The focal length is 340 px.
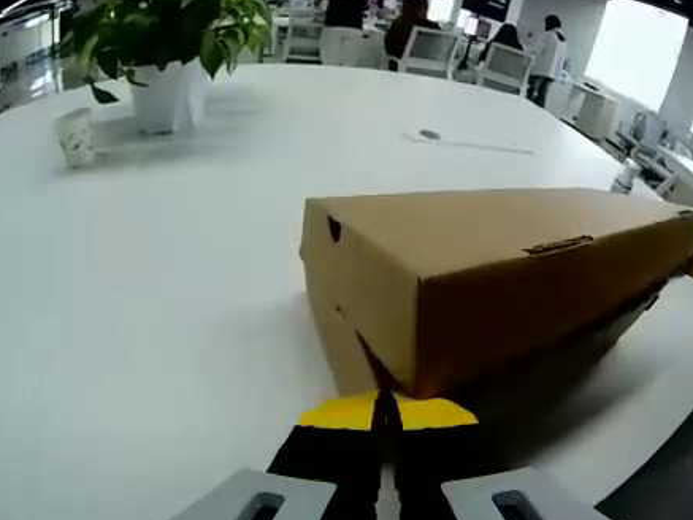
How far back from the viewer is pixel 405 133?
56.6 cm

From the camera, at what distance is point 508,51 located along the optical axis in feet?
7.75

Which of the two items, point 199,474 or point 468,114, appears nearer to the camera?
point 199,474

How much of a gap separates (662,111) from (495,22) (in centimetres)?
269.4

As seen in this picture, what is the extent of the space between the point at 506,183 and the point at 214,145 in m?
0.46

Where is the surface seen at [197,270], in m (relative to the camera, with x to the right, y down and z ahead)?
(-0.136, 0.010, 0.284)

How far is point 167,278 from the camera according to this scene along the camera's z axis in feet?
0.89

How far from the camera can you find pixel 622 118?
324.6 centimetres

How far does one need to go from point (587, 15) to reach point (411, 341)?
6.48 metres

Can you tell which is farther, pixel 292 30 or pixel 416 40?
pixel 292 30

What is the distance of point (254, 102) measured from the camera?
2.051 ft

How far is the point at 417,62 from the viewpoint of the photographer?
2.39 m

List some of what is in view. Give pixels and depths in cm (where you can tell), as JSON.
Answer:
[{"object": "potted plant", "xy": [172, 34], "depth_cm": 34.4}, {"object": "brown cardboard shoe box", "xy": [497, 271], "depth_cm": 9.1}, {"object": "white round counter", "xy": [108, 295], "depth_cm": 24.6}, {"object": "small cup", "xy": [76, 137]}]

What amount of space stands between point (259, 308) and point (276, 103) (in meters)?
0.51

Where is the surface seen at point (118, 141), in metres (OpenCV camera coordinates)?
(-0.411, -0.197, 0.462)

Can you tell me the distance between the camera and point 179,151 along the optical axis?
444mm

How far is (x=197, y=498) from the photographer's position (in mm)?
149

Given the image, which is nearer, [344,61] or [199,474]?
[199,474]
